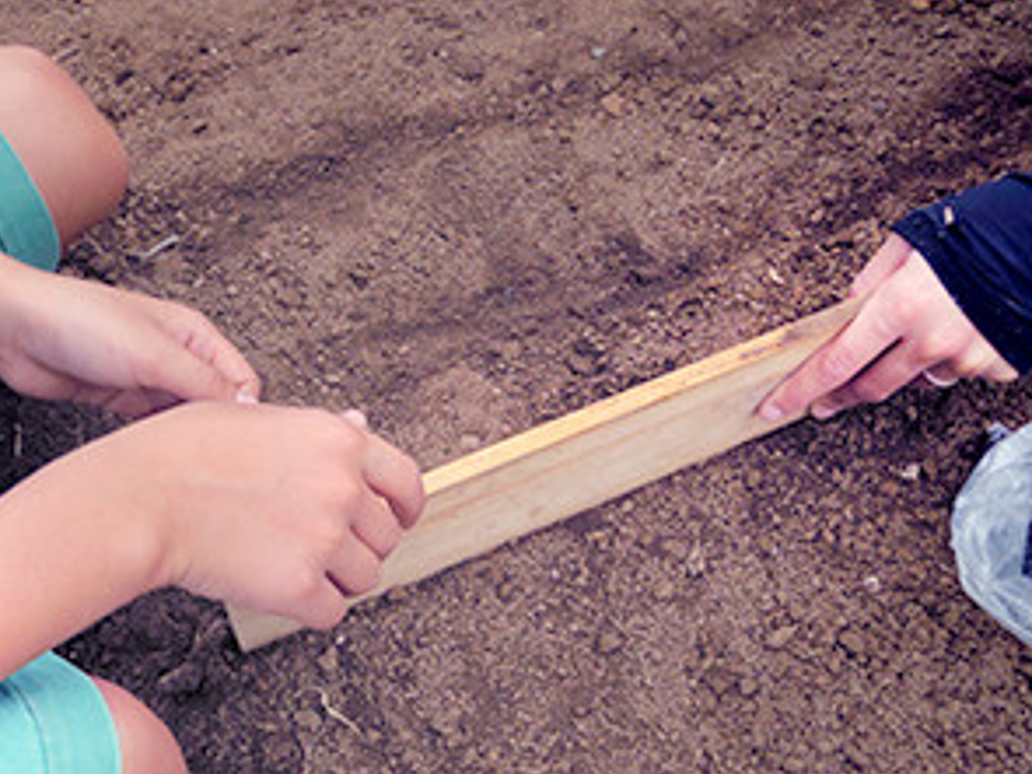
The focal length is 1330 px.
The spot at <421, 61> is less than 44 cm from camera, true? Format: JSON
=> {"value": false}
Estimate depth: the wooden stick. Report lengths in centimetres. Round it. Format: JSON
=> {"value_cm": 51}
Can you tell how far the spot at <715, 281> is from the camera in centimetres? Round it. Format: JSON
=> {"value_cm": 60}
